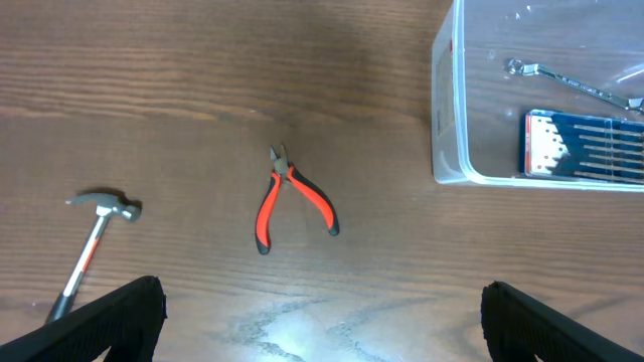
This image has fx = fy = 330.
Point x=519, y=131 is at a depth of 35.3 cm.
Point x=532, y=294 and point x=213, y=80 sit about 40.1 cm from each other.
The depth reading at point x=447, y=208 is 34.0 cm.
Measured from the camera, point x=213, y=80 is 35.3 cm away.
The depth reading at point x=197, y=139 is 34.3 cm.
